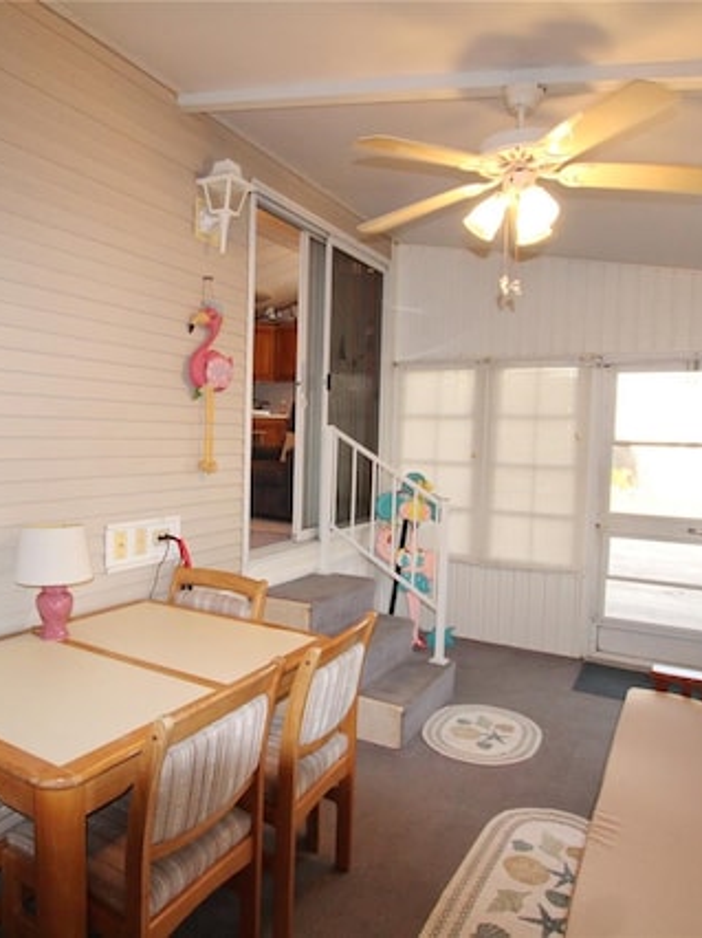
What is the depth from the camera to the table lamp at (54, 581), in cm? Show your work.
Edges: (53, 524), (53, 640)
Real size across the view ~ 36.1 cm
Apparent size = 640 - 524 = 116 px
Focal length ~ 640 px
Distance from the camera = focal length * real size / apparent size = 640 * 36.1 / 116 = 199.2 cm
